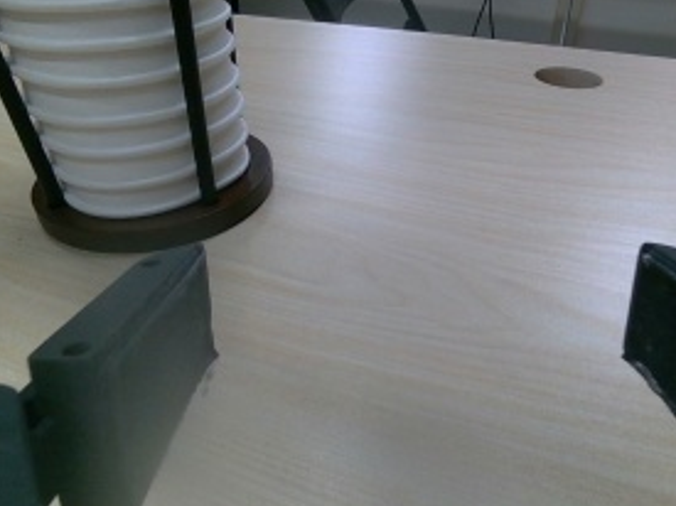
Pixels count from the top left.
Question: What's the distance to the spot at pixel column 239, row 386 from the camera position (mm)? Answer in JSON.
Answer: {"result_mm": 165}

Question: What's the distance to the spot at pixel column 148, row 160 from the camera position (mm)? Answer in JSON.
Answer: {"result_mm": 211}

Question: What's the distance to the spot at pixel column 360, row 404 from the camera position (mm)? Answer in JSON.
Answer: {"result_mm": 158}

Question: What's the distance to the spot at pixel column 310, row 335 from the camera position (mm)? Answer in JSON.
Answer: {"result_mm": 181}

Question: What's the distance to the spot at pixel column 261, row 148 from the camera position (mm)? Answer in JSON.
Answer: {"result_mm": 272}

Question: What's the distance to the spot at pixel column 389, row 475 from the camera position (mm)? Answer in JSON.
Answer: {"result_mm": 140}

